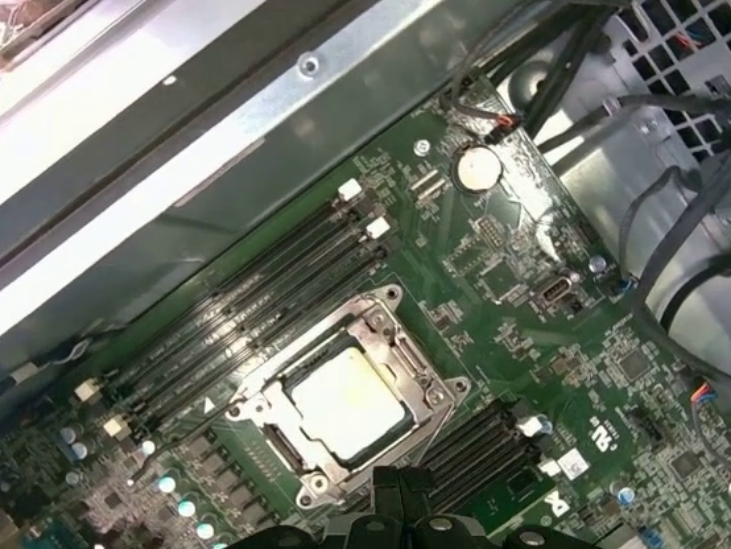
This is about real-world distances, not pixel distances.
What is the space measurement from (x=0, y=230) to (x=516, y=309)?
21.3 centimetres

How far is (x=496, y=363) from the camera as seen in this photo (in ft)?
0.837

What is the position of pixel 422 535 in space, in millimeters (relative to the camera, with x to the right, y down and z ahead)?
(12, 53, 105)

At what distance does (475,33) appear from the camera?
201 mm

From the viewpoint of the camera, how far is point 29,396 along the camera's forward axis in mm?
241

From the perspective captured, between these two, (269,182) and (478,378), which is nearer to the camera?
(269,182)

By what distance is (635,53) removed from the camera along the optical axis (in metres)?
0.249

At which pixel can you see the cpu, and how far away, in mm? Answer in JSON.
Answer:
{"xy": [347, 401], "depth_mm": 245}

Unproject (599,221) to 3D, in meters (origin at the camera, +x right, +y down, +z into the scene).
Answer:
(0.120, -0.027, 0.267)

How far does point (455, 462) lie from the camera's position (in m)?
0.251

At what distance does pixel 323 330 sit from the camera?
0.249 m

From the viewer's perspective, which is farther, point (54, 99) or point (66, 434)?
point (54, 99)

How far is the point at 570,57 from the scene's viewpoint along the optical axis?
256mm

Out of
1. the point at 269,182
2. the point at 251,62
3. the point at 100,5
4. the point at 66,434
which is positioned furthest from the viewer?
the point at 100,5

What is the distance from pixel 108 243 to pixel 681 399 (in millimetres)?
271

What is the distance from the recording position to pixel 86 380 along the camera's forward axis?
0.764 ft

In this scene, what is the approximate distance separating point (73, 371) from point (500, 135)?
234 millimetres

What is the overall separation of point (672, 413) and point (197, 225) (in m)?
0.243
